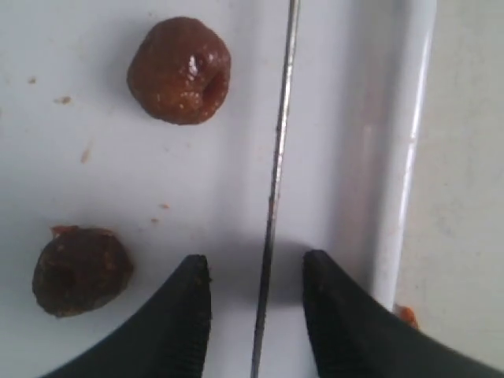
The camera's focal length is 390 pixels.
The gap between the jaw tips and the tray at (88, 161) is about 6.8 cm.
The side offset from the fingertips to the thin grey metal skewer works out to 0.3 cm right.
Depth-wise, along the approach, the thin grey metal skewer lies in front of the fingers by 0.6 cm.
